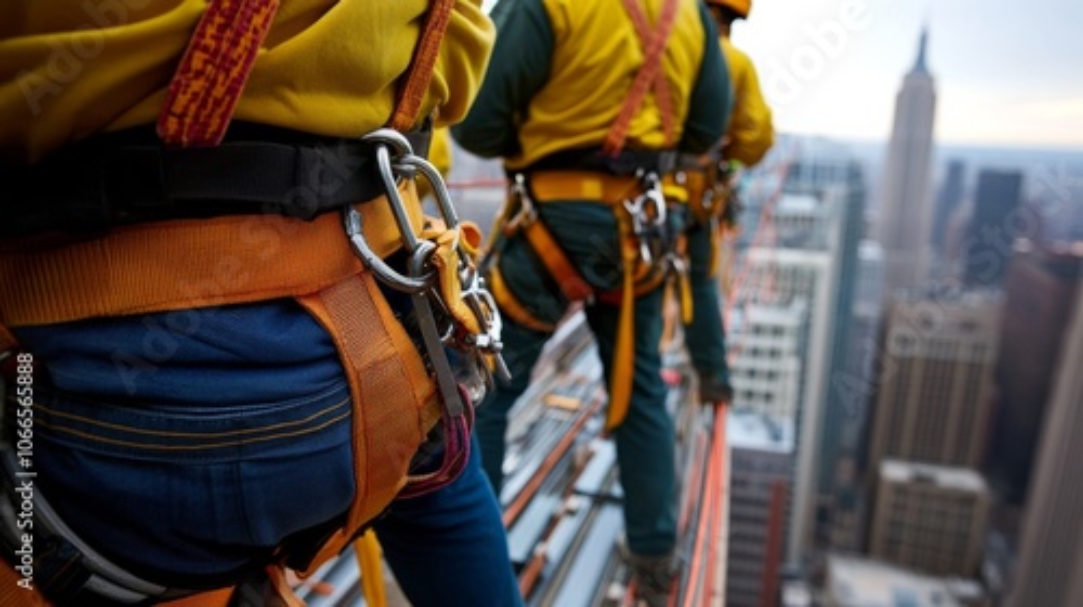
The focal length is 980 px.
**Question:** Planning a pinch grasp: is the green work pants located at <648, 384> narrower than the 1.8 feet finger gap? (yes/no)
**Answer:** yes

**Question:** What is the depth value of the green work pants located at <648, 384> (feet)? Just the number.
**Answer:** 7

